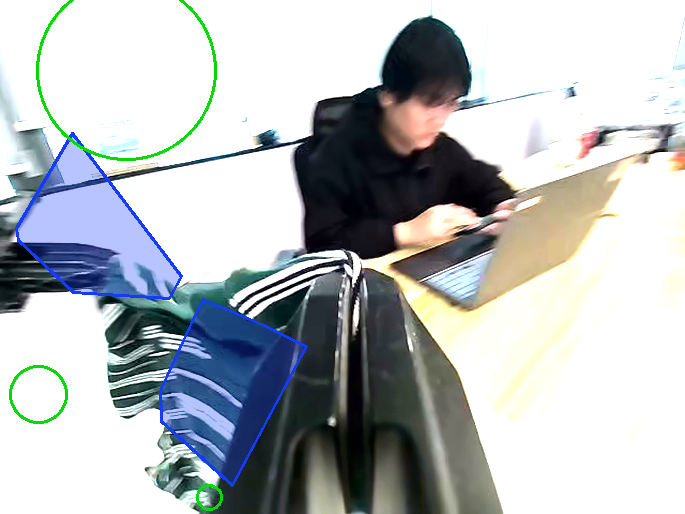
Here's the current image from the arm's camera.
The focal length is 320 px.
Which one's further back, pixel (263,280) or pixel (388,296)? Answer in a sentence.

I'd go with pixel (263,280).

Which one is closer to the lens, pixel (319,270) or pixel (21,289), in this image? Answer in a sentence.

The closer one is pixel (319,270).

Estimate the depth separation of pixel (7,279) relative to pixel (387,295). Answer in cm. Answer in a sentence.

Depth difference is 13.5cm.

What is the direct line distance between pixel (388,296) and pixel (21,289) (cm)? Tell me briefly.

roughly 26.9cm

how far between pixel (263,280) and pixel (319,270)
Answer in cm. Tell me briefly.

Best guess: 2.0cm.

